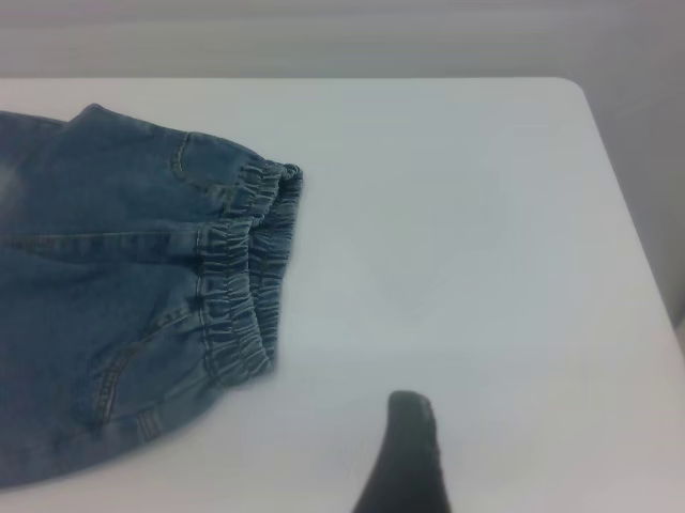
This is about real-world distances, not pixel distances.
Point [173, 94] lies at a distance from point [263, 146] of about 0.142 m.
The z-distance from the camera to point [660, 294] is 0.528 m.
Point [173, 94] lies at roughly 0.726 m from the camera.
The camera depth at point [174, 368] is 0.480 m.
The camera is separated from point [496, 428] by 0.455 m.
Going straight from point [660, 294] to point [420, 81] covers 0.350 m.
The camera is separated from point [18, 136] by 0.667 m.
